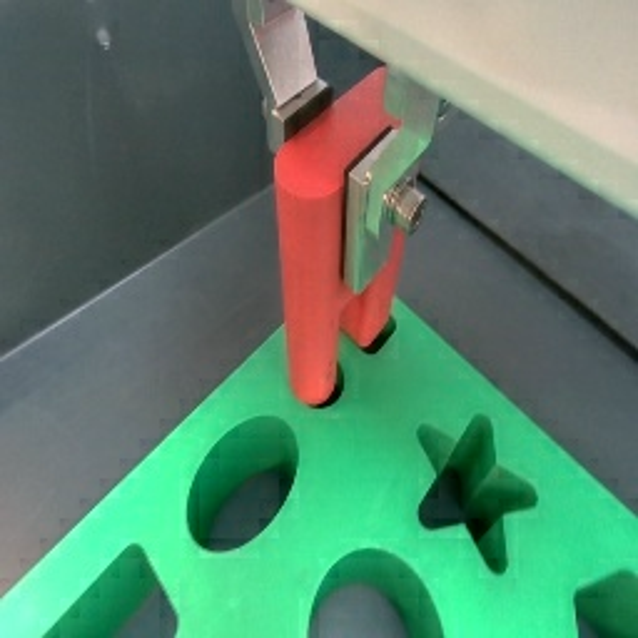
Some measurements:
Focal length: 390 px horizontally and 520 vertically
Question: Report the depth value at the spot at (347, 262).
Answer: around 0.129 m

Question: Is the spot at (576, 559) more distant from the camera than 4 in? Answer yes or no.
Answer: yes

